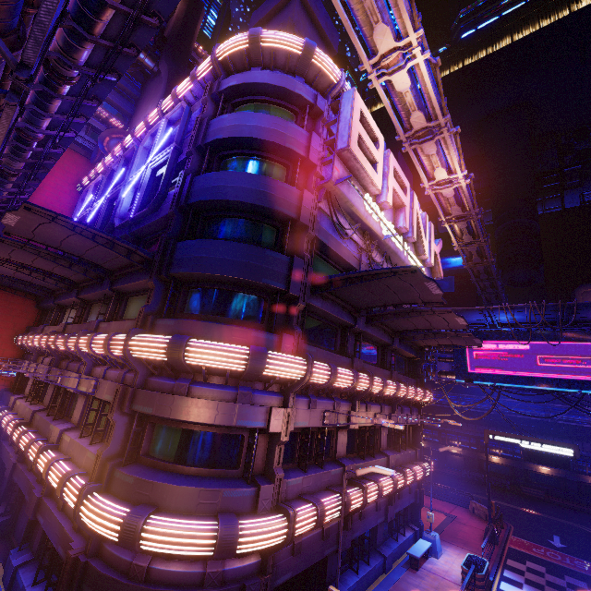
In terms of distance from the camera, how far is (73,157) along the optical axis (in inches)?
1038

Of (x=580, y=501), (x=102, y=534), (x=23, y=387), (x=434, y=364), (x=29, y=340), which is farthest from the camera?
(x=580, y=501)

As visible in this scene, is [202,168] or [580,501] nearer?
[202,168]

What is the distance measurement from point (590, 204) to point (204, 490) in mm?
90006

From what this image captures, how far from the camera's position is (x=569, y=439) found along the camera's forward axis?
128 ft

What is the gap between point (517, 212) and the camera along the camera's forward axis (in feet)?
197

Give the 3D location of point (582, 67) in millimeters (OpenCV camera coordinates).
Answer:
(53216, -42247, 54844)

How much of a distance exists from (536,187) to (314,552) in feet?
279

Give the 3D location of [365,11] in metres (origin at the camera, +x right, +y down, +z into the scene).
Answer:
(3.01, -12.25, 12.75)

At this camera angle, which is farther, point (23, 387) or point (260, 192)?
point (23, 387)

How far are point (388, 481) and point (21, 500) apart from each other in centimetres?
1773

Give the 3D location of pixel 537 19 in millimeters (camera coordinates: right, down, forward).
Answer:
(55525, -63140, 67688)

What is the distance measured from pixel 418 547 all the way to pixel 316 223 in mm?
18821

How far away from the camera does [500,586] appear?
51.5 feet

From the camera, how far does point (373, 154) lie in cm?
1414

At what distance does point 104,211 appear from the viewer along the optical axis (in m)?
18.1

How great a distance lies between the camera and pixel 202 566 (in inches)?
320

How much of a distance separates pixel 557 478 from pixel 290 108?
50.3 meters

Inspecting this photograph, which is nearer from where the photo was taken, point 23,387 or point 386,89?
point 386,89

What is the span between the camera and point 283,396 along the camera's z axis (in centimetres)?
1033

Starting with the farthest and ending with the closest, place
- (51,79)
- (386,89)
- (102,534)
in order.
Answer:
(386,89) → (51,79) → (102,534)

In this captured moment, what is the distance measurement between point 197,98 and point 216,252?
10587 millimetres

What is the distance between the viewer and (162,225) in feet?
44.6
